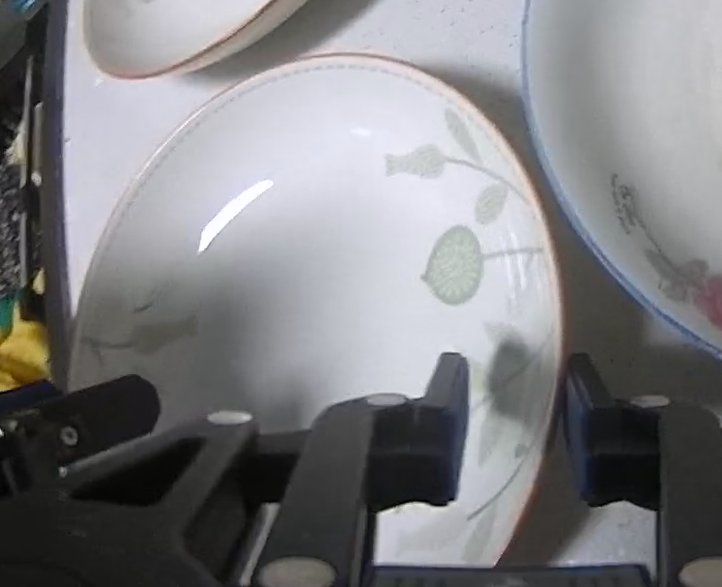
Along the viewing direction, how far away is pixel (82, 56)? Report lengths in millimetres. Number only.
387

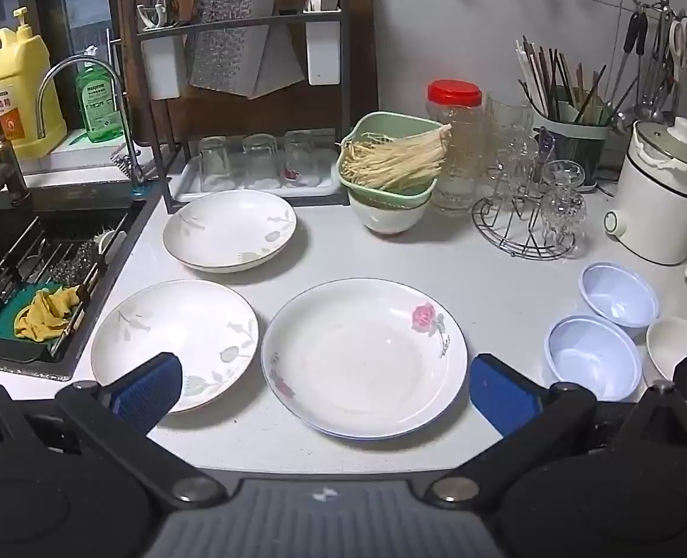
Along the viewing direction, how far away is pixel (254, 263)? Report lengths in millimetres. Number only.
532

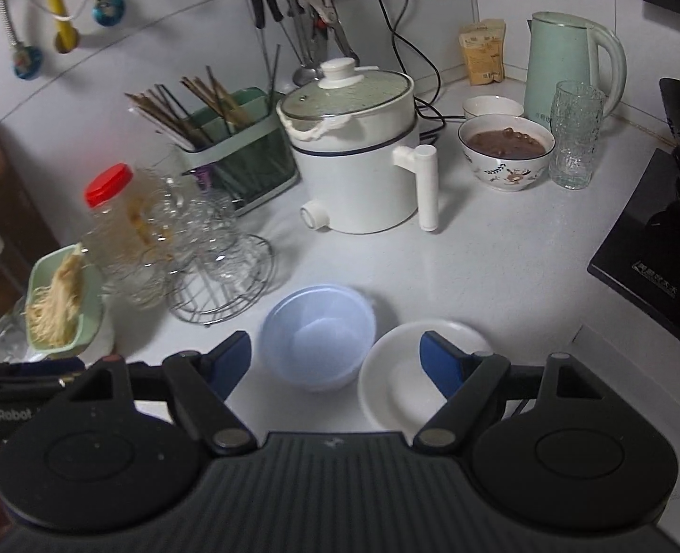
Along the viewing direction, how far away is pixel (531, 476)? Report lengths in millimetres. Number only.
44

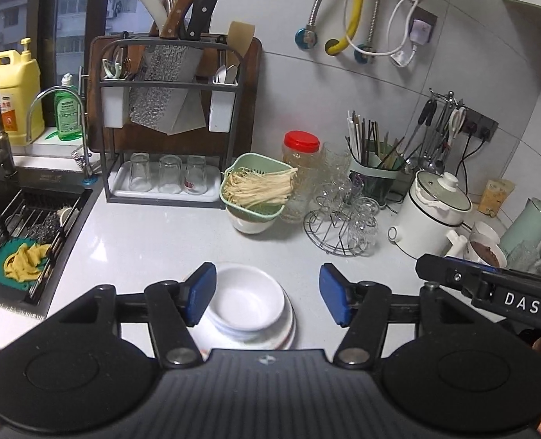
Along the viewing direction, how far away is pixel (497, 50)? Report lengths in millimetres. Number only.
614

